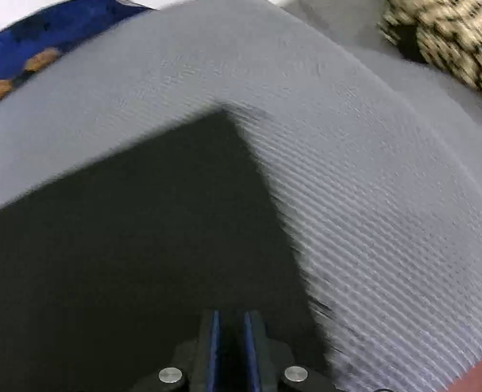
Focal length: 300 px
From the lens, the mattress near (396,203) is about 6.4 inches away.
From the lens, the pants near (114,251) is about 6.7 inches away.
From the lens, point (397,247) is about 5.8 inches away.
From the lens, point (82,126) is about 10.5 inches away.
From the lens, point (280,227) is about 6.5 inches away.
